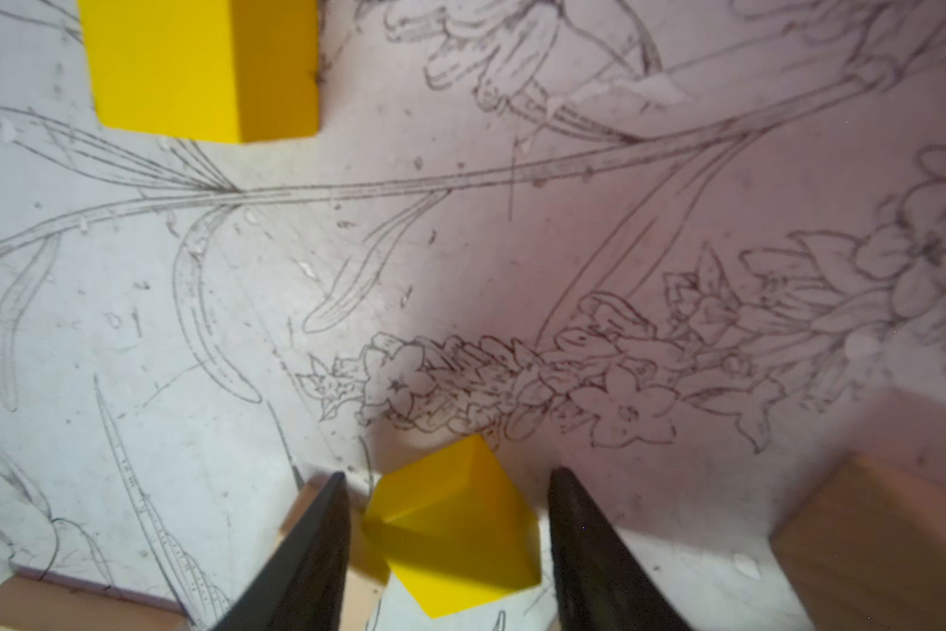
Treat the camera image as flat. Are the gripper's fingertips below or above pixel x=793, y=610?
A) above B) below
A
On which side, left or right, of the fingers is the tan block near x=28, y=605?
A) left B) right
A
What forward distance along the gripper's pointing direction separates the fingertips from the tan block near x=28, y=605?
1.4 centimeters
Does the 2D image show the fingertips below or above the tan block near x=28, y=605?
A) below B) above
B
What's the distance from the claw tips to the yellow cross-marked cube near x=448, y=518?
0.8 centimeters
